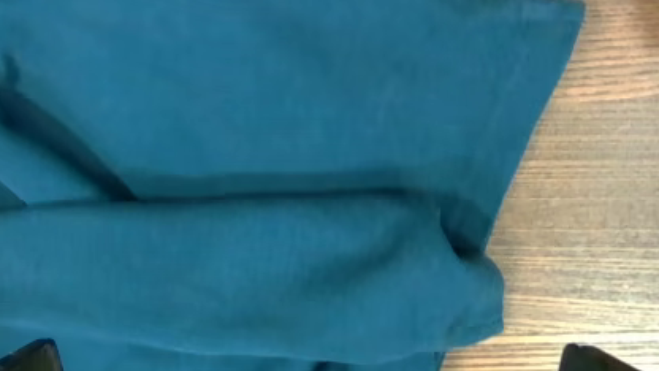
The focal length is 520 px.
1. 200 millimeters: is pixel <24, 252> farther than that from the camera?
yes
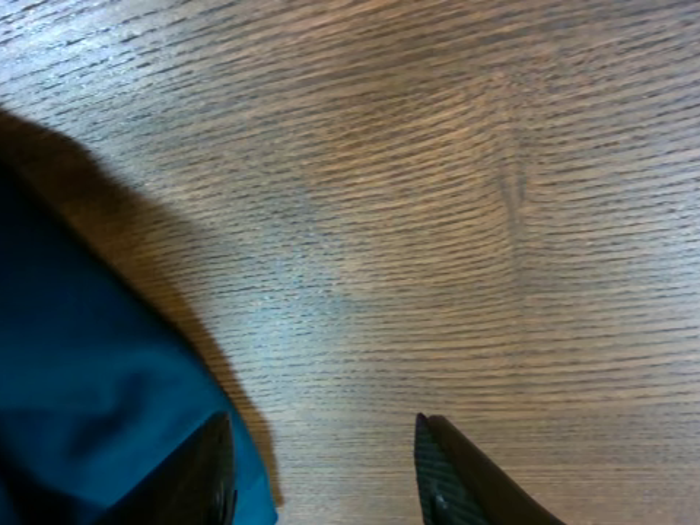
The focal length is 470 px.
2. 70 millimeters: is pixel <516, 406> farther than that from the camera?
yes
